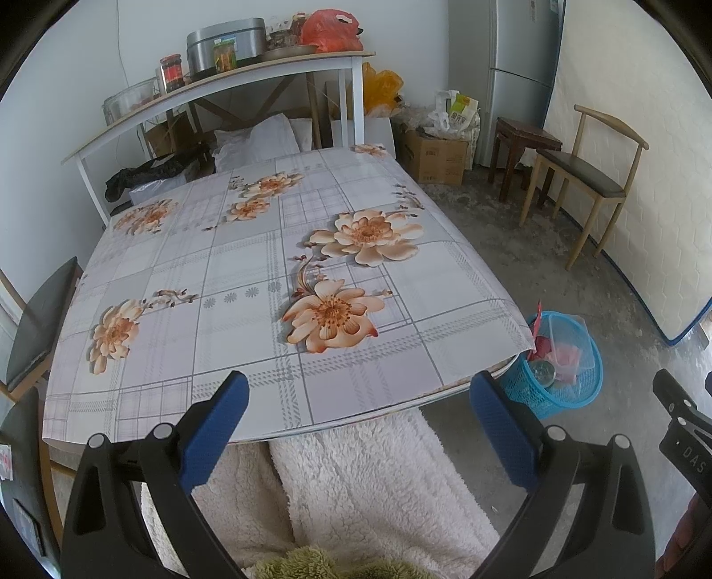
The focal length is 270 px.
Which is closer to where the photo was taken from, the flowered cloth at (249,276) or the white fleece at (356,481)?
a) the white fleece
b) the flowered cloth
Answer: a)
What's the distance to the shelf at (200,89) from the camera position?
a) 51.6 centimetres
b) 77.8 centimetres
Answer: a)
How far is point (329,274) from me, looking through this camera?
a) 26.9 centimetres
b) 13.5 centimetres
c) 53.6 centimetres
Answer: a)
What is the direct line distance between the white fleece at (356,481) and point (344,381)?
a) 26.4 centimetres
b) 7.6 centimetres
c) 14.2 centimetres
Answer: b)
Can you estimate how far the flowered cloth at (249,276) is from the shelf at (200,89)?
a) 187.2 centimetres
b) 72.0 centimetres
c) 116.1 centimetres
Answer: b)
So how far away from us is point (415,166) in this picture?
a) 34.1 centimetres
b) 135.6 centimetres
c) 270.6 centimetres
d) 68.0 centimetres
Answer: b)
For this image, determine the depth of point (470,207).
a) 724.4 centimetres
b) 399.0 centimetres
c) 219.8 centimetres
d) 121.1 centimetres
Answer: d)
